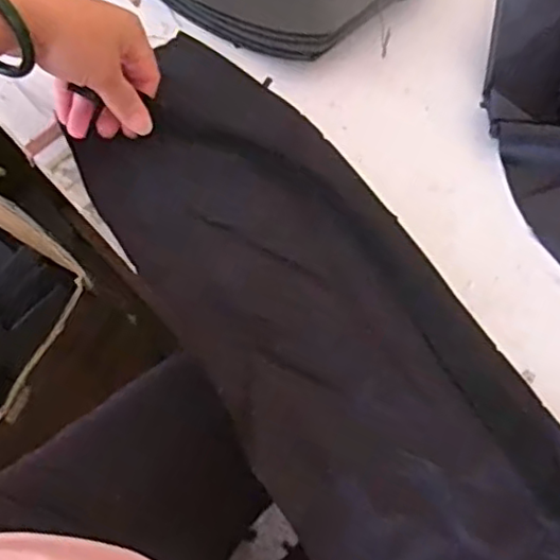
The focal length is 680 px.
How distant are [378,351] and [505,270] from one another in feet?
0.356

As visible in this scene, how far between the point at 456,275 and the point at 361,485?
0.510 ft

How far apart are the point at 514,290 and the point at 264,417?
194mm

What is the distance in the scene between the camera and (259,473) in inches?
17.51

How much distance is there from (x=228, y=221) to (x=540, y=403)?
9.42 inches

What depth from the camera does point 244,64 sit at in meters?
0.513

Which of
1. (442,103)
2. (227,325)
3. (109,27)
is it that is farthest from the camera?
(442,103)

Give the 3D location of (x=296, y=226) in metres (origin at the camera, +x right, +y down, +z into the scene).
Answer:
(0.011, -0.038, 0.475)

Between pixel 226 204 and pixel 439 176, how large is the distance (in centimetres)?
16.0

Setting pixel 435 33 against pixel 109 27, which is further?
pixel 435 33

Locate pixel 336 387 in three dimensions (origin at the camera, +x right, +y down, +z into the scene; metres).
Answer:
(0.038, 0.071, 0.464)

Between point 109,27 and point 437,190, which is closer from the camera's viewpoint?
point 109,27

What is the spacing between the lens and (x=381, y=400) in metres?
0.463

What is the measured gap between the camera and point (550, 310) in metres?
0.476

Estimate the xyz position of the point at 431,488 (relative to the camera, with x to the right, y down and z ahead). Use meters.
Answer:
(0.096, 0.132, 0.451)

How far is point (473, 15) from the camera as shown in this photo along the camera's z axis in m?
0.532

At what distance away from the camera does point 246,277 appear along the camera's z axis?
467 millimetres

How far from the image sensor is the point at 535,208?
492 millimetres

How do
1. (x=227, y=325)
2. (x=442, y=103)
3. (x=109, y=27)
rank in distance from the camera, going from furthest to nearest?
(x=442, y=103), (x=227, y=325), (x=109, y=27)

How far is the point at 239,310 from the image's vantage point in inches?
18.19

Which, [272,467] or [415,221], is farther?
[415,221]

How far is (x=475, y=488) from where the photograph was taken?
1.478 ft

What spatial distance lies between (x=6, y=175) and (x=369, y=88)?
0.715 meters
